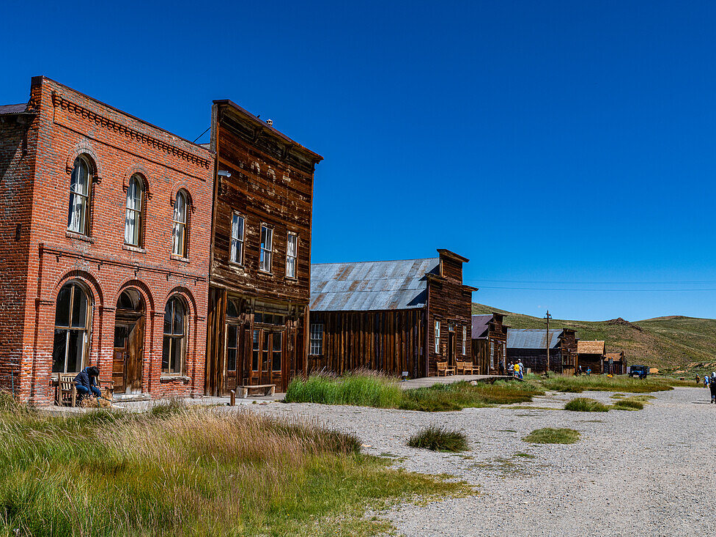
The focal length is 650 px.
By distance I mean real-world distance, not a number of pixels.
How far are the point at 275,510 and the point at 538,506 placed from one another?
2.99 m

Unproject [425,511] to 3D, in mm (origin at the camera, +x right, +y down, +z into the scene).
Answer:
(744, 2681, 7158)

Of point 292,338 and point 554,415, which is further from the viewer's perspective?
point 292,338

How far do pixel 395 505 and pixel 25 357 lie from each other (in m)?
11.5

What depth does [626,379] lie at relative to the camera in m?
54.5

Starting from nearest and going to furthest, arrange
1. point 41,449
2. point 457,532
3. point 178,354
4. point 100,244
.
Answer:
point 457,532, point 41,449, point 100,244, point 178,354

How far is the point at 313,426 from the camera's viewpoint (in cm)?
1135

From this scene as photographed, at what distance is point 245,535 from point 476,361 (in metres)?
41.3

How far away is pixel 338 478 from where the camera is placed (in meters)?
8.57

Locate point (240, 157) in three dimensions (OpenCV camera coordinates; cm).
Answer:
(-409, -386, 2287)

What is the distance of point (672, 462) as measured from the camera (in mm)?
10862

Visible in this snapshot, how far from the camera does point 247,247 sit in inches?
919

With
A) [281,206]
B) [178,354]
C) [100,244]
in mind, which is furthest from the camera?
[281,206]

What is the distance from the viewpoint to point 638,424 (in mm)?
17629

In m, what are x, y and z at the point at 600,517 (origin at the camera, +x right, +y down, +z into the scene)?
(2.62, 2.69, 6.97)

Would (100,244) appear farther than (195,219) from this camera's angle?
No

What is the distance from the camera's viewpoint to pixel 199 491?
22.8 ft

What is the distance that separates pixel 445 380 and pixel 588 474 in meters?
24.0

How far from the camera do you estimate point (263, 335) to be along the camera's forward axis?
24650mm

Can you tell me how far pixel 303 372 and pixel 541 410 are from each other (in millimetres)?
9973

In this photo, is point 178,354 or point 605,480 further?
point 178,354

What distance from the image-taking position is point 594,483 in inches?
350

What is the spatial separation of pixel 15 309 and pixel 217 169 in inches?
323
